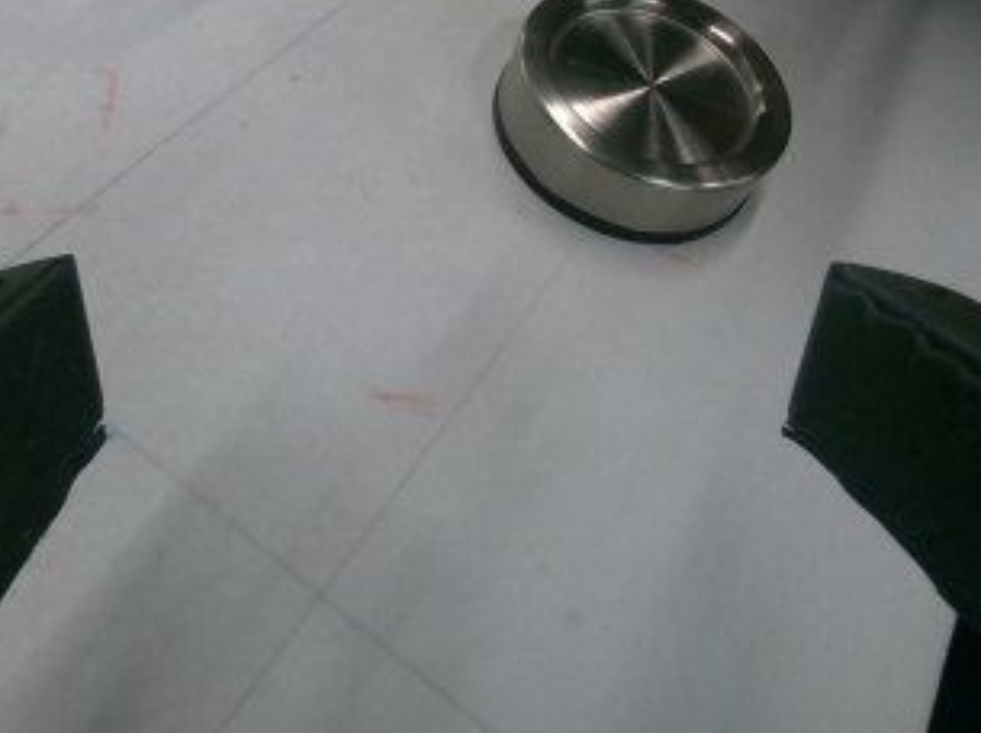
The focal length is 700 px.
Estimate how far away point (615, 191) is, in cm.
16.2
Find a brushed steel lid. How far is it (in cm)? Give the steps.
Position in the image: (641, 88)
Edges: (516, 49), (763, 173)
Span in the image = √((763 - 516)² + (173 - 49)²) = 276 px
Actual span ≈ 6.6 cm
Distance from the camera = focal length × actual span / span in the image = 700 × 6.6 / 276 = 16.7 cm
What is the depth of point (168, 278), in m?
0.15
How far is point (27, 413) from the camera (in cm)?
6.8
